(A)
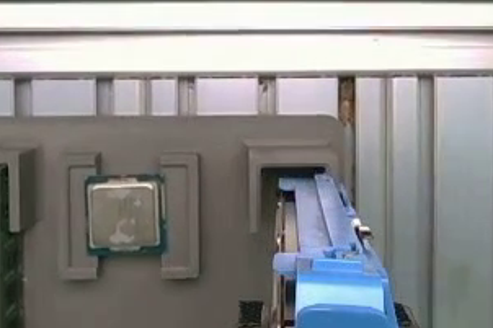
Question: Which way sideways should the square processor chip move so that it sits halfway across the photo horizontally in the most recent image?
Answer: right

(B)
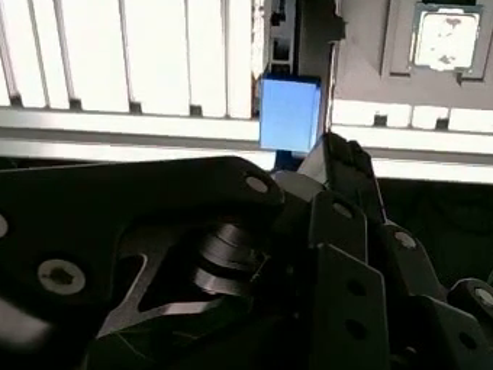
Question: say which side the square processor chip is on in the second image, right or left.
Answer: right

